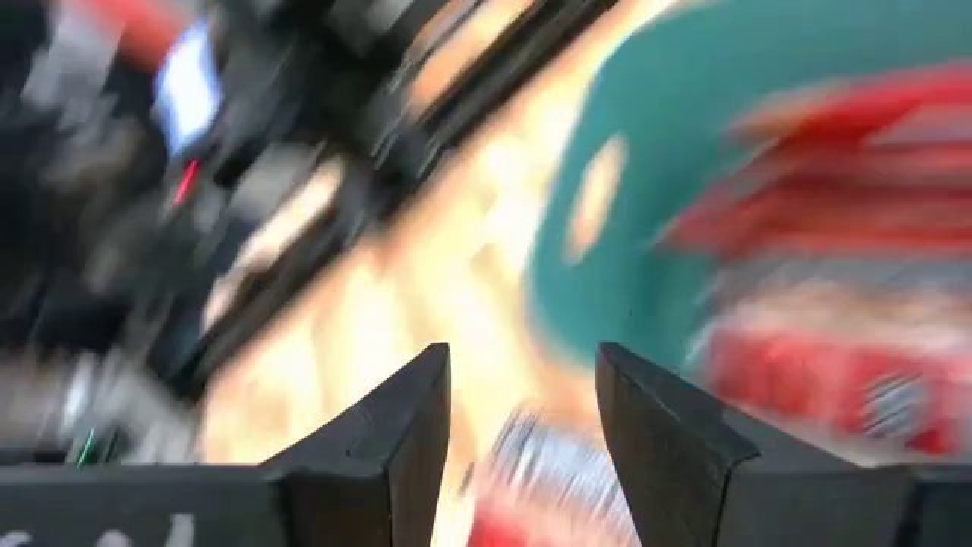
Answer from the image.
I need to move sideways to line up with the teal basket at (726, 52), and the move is 11.0 centimetres to the right.
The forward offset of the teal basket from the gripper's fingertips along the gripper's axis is 17.0 centimetres.
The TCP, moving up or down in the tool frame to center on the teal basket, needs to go 7.4 centimetres up.
